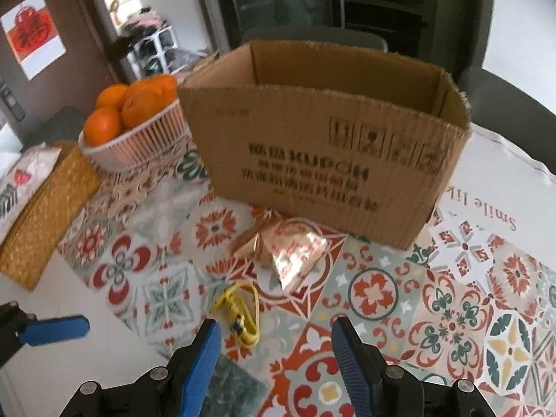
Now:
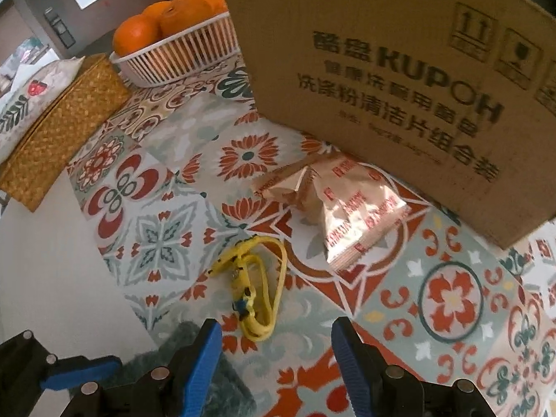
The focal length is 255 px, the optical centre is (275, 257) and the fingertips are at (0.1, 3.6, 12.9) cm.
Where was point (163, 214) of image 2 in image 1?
[163, 279]
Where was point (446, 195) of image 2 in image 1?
[354, 227]
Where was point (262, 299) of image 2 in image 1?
[248, 320]
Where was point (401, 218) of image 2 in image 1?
[325, 250]
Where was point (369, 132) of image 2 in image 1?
[294, 199]
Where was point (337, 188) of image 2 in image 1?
[279, 243]
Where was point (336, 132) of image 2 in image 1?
[272, 200]
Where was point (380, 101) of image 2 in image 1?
[296, 180]
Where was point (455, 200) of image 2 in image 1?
[361, 228]
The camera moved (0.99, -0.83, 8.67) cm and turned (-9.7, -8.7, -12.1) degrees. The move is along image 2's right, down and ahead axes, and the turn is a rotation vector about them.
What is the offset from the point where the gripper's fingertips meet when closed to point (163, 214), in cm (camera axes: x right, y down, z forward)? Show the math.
In image 1: (163, 279)
Lens distortion: small
Without the rotation = (163, 279) rotated by (9.7, 8.7, 12.1) degrees = (208, 217)
Parallax in x = 208 - 163 = 45 px
Pixels from centre = 208 - 275 = -67 px
Depth = (focal length · move right - pixels from centre · move ahead) / parallax = (255 · 0.99 - (-67) · 8.67) / 45 = (252.45 - (-580.89)) / 45 = 833.34 / 45 = 18.5 cm
Right of the camera ≈ -8.8 cm
Down from the camera ≈ -3.5 cm
Offset = (right, down, depth) - fingertips = (-8.8, -3.5, 18.5) - (0.1, 3.6, 12.9) = (-8.9, -7.1, 5.6) cm
Between the fingers? no
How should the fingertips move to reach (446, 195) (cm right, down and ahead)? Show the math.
In image 1: (354, 227)
Lens distortion: too large to triangulate
Estimated depth ≈ 13.7 cm
Right of the camera ≈ 11.4 cm
Down from the camera ≈ -4.1 cm
Offset = (right, down, depth) - fingertips = (11.4, -4.1, 13.7) - (0.1, 3.6, 12.9) = (11.3, -7.7, 0.8) cm
Between the fingers? no
